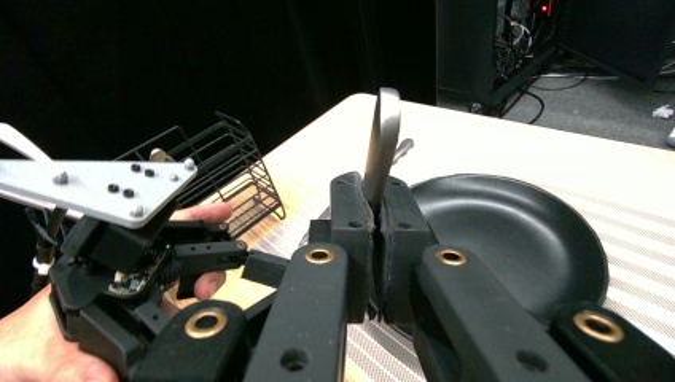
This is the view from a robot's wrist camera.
<question>Let me know the depth of the spot at (223, 23). Answer in a sentence.</question>
<answer>Measured from the camera, the spot at (223, 23) is 43.7 inches away.</answer>
<question>how far away is the spot at (486, 107) from the camera in this shot
Answer in a sentence.</question>
<answer>The distance from the camera to the spot at (486, 107) is 62.6 inches.</answer>
<question>How far away does the spot at (234, 32) sit from the point where this was shot? Answer in a sentence.</question>
<answer>Relative to the camera, the spot at (234, 32) sits at a depth of 45.1 inches.</answer>
<question>How far is the spot at (497, 190) to the spot at (234, 32)? Answer in a sentence.</question>
<answer>The direct distance between the spot at (497, 190) and the spot at (234, 32) works out to 42.0 inches.</answer>
<question>For this image, determine the depth of the spot at (360, 29). Answer in a sentence.</question>
<answer>Seen from the camera, the spot at (360, 29) lies at a depth of 54.4 inches.</answer>
